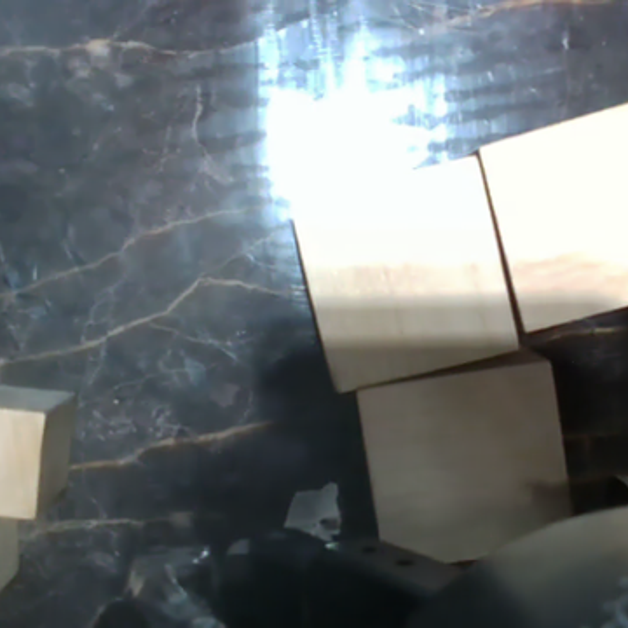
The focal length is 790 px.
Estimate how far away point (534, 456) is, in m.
0.20
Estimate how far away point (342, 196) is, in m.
0.19
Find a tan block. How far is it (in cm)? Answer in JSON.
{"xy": [398, 241], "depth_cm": 19.4}
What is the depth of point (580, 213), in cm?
19.4
